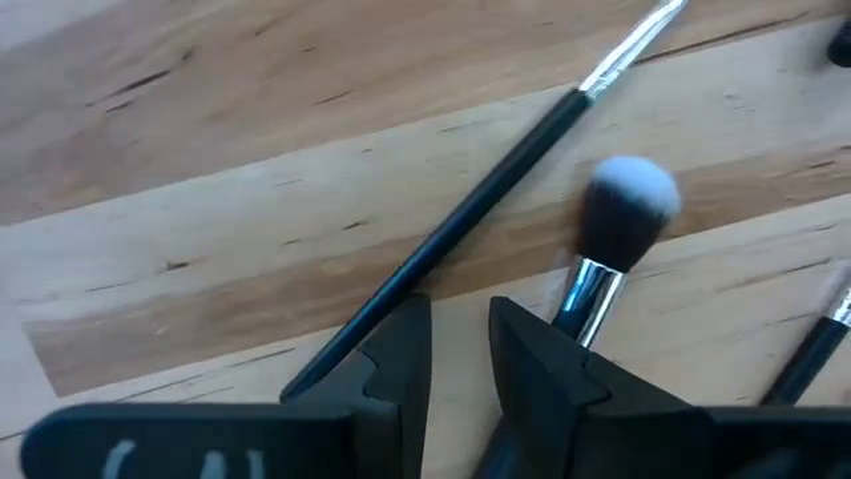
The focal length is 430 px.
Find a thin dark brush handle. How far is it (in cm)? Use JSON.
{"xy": [560, 119], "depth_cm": 9.9}
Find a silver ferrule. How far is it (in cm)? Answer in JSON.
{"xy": [595, 281], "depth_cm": 10.8}
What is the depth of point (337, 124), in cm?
9.9
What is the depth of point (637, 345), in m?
0.117
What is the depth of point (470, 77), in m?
0.098
